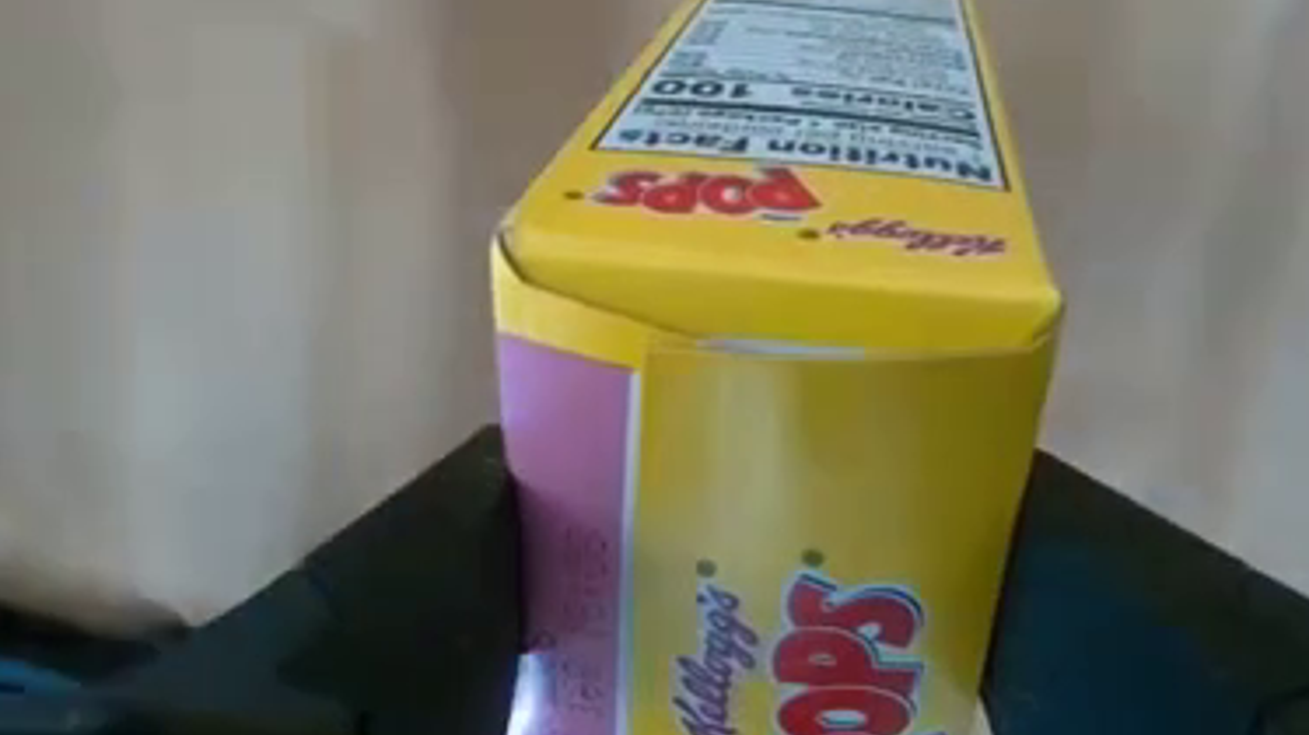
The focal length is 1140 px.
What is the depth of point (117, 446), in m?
0.294
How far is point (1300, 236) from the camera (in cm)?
21.8
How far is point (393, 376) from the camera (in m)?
0.270
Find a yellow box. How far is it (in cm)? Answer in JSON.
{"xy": [775, 306], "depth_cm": 8.0}
